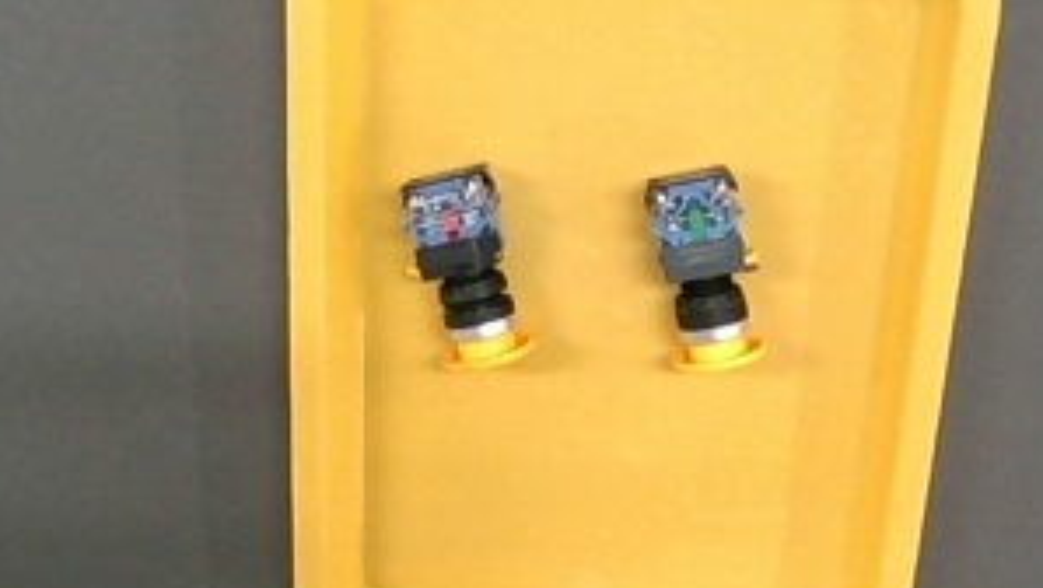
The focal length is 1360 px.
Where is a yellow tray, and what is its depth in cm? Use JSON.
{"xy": [579, 519], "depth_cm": 59.9}
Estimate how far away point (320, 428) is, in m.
0.565
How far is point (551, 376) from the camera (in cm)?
57.6
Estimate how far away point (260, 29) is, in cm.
53.3
